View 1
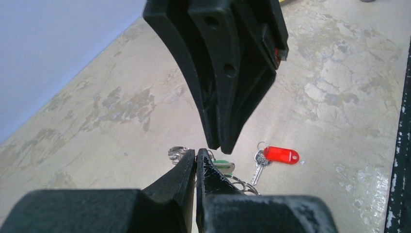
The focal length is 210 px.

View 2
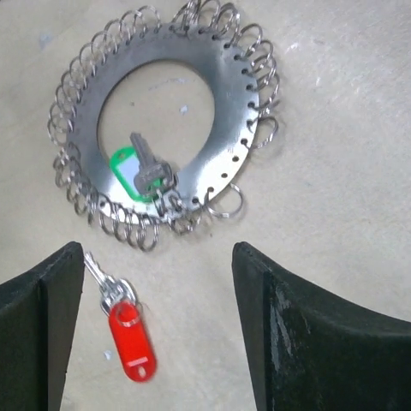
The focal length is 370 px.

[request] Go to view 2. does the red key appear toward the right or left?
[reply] left
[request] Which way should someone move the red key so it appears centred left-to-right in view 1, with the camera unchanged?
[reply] left
